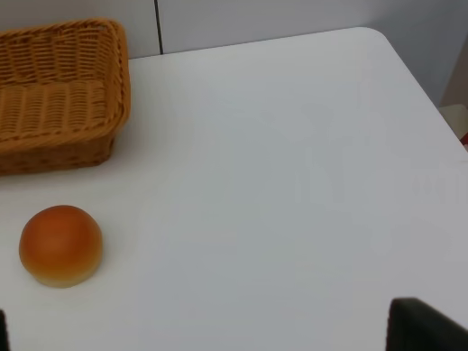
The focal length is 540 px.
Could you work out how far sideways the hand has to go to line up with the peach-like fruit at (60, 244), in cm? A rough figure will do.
left: 9
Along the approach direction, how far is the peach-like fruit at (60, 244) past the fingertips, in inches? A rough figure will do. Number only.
11
